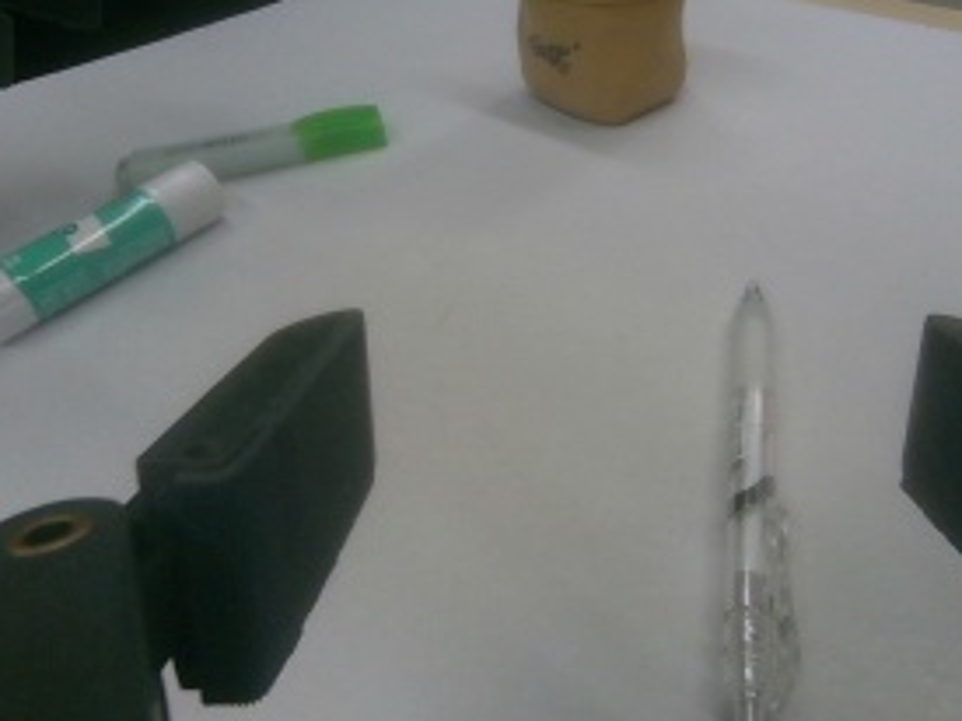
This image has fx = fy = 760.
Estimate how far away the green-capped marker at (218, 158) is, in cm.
34.5
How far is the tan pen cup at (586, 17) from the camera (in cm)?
36.1
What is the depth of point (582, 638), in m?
0.174
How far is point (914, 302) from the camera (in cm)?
25.6
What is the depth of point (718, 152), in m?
0.344
